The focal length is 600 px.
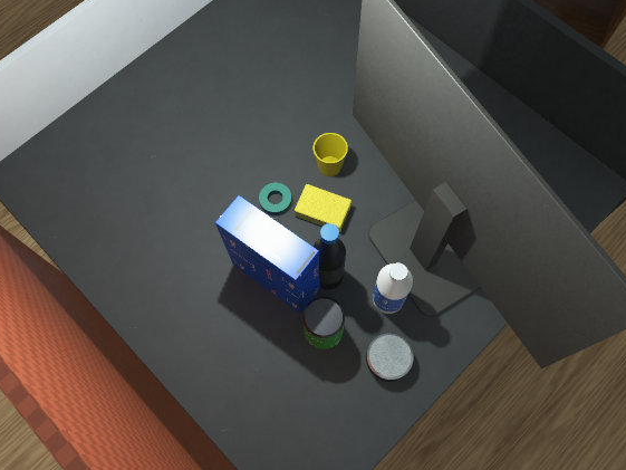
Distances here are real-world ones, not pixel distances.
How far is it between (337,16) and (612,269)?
96.7 centimetres

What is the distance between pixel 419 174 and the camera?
3.418 ft

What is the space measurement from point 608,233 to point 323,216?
113.8cm

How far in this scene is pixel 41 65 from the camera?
3.964 ft

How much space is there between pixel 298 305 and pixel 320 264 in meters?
0.105

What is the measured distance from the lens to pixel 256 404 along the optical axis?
110.6 cm

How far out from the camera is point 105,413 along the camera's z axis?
0.836 metres

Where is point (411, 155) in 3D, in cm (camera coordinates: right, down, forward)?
(16.7, -13.5, 103.0)

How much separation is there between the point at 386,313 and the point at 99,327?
793 millimetres

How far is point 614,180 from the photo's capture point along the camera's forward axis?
4.146 ft

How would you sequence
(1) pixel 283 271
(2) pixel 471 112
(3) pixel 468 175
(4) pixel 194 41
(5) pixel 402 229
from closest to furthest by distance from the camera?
(2) pixel 471 112
(3) pixel 468 175
(1) pixel 283 271
(5) pixel 402 229
(4) pixel 194 41

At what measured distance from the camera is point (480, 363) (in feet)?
5.747

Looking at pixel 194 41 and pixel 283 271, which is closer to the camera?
pixel 283 271

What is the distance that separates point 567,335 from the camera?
33.90 inches

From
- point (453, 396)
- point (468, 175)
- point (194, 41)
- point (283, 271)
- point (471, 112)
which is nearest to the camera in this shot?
point (471, 112)

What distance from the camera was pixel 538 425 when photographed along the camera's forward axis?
5.531ft

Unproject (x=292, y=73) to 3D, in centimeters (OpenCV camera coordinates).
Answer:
(-4.5, -36.6, 137.3)

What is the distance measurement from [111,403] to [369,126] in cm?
65.7

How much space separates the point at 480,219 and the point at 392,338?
0.308m

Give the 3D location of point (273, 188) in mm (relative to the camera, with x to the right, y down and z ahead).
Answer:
(-80, -97, 1247)

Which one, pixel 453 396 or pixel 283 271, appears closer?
pixel 283 271

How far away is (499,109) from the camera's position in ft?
4.363
